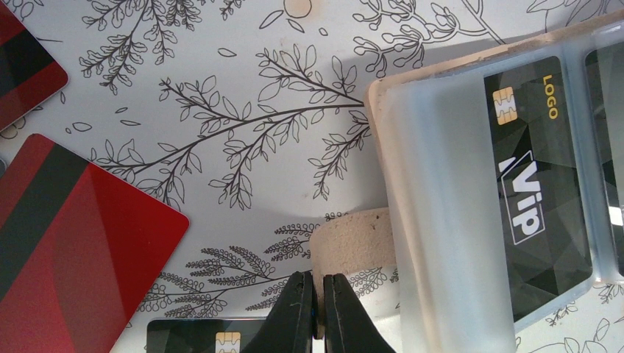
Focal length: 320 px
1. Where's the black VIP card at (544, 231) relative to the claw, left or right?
I'm going with right.
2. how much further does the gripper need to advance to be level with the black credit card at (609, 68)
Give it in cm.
About 4.1 cm.
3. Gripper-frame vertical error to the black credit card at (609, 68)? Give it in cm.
Move the gripper 5.9 cm up.
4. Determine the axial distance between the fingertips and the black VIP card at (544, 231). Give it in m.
The black VIP card at (544, 231): 0.022 m.
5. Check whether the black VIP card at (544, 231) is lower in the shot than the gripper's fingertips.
No.
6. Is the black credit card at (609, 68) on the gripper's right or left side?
Right.
